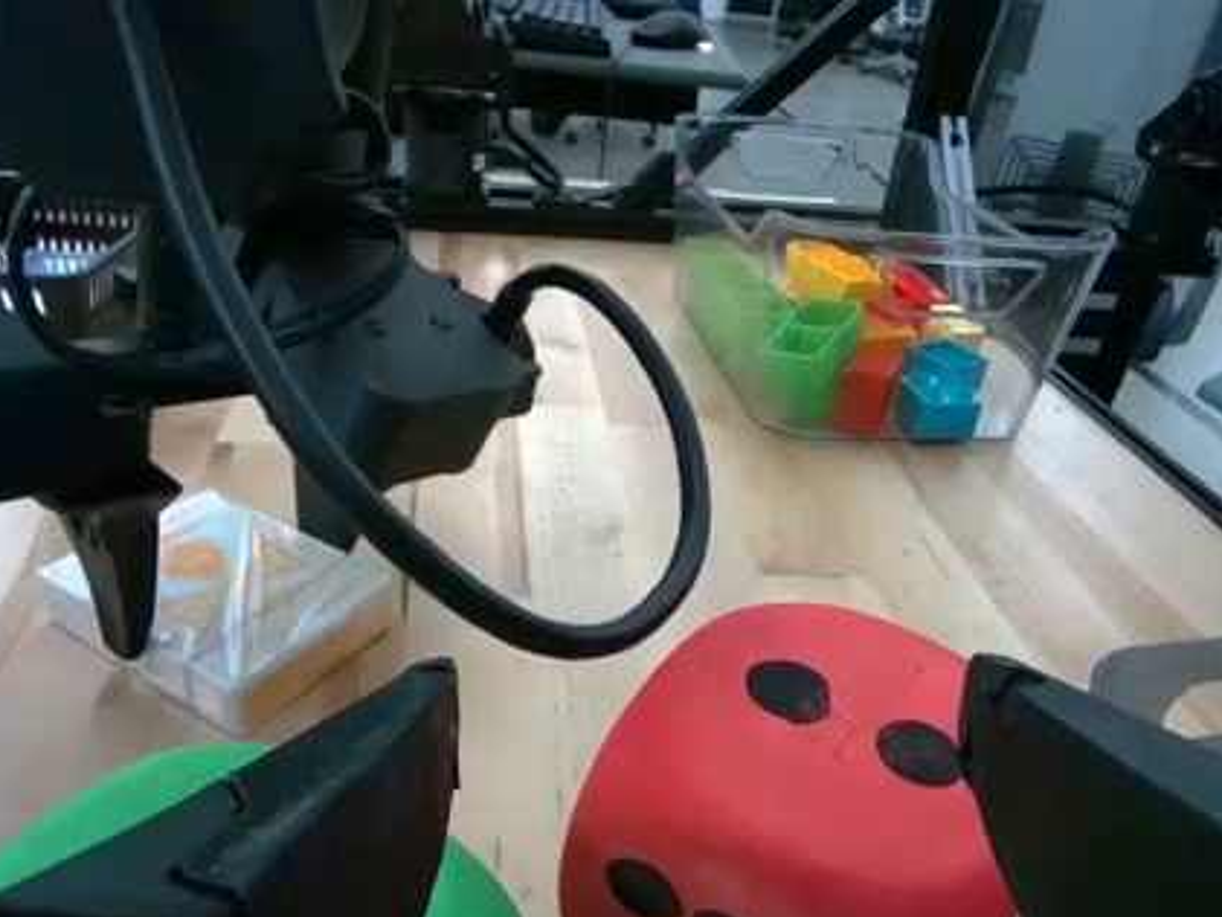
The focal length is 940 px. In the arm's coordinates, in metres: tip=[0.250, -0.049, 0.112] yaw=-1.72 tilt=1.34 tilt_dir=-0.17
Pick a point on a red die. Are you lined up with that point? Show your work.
Red die: pixel (788, 903)
Going straight down, the gripper lands: below the picture
Offset right in the picture ≈ 0.021 m
Offset up in the picture ≈ 0.015 m
Picture right, in the arm's axes = (cos(yaw), sin(yaw)) = (cos(-1.72), sin(-1.72)) = (-0.149, -0.989)
Picture up, in the arm's axes = (-sin(yaw), cos(yaw)) = (0.989, -0.149)
Move = offset right * picture right + offset up * picture up = 0.021 * (-0.149, -0.989) + 0.015 * (0.989, -0.149) = (0.012, -0.023) m
Target = tip + move = (0.250, -0.049) + (0.012, -0.023) = (0.262, -0.072) m
Length of the move = sqrt(0.012^2 + (-0.023)^2) = 0.026 m
Lined up (within 0.02 m)? 0.026 >= 0.02, so no
